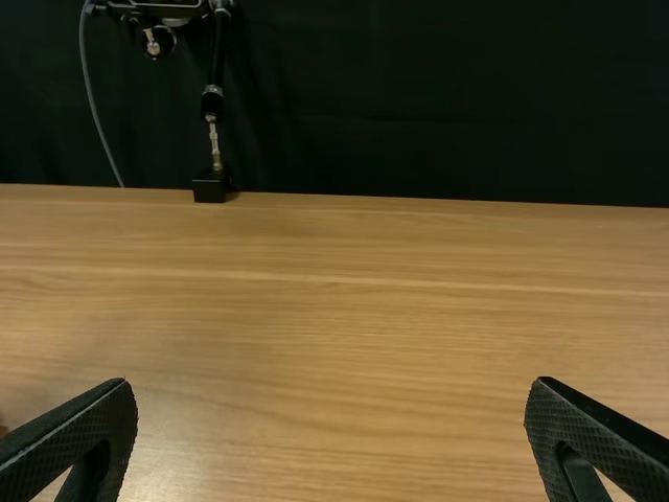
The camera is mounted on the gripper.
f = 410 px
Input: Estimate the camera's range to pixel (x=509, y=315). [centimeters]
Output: 37.4 cm
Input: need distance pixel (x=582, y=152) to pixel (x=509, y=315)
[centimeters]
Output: 41.1 cm
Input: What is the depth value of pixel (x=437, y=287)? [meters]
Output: 0.413 m
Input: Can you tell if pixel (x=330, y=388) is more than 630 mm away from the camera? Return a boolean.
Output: False
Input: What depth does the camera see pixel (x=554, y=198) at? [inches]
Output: 26.5 in
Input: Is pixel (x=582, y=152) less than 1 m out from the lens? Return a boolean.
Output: True
